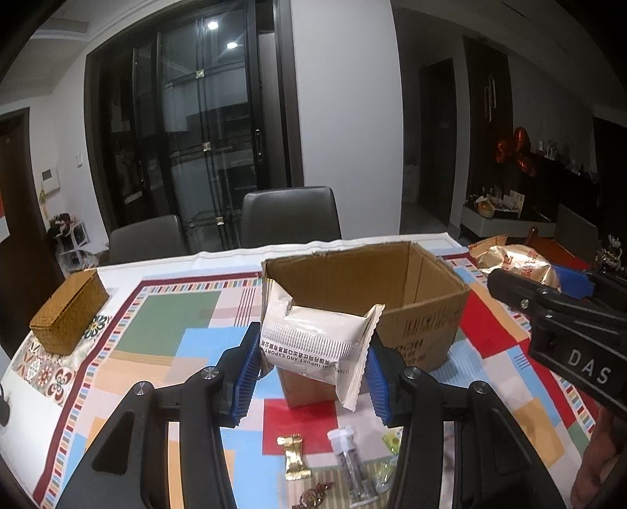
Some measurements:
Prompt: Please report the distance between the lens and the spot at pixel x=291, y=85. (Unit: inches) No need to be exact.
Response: ~40 in

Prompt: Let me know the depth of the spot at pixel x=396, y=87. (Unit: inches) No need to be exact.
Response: ~40 in

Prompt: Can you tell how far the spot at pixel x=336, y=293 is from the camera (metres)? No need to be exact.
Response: ~0.37 m

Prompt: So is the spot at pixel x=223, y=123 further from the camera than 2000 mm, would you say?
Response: no

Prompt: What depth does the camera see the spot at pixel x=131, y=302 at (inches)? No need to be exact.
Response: ~20 in

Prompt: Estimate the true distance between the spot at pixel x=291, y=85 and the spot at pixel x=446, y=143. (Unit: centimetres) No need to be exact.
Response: ~223 cm

